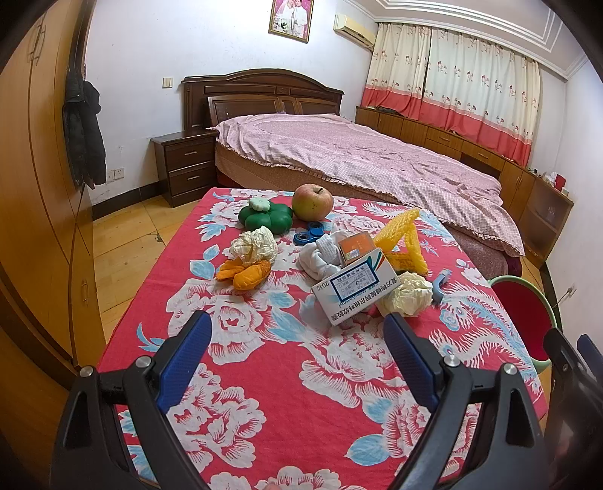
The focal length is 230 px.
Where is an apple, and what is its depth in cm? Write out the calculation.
Location: (312, 201)
Endpoints: (294, 194), (329, 212)
Span in pixels = √((329 − 294)² + (212 − 194)²) = 39 px
Real span ≈ 7.0 cm
Depth = focal length × real span / span in pixels = 230 × 7.0 / 39 = 41.3 cm
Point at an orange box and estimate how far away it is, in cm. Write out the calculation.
Location: (357, 245)
Endpoints: (341, 254), (372, 239)
Span in pixels = √((372 − 341)² + (254 − 239)²) = 34 px
Real span ≈ 4.5 cm
Depth = focal length × real span / span in pixels = 230 × 4.5 / 34 = 30.4 cm
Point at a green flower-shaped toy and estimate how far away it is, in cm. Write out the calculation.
Location: (271, 215)
Endpoints: (239, 212), (292, 219)
Span in pixels = √((292 − 239)² + (219 − 212)²) = 53 px
Real span ≈ 9.1 cm
Depth = focal length × real span / span in pixels = 230 × 9.1 / 53 = 39.5 cm
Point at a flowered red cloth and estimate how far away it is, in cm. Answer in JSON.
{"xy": [292, 400], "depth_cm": 17.6}
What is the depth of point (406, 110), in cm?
260.3
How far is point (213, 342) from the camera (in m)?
0.22
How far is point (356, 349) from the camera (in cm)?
22.4
